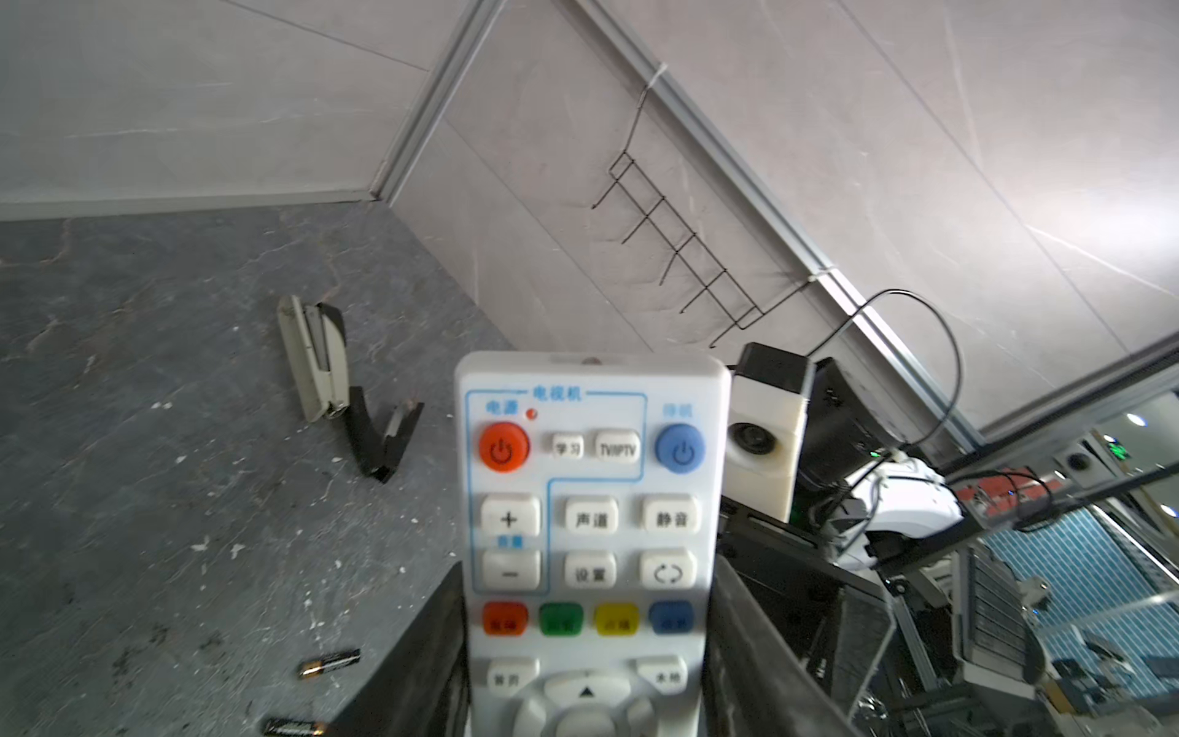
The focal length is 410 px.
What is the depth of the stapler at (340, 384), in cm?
48.0
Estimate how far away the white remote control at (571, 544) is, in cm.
7.9
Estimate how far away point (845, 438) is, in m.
0.240
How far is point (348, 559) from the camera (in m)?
0.402
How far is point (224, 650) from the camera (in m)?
0.313
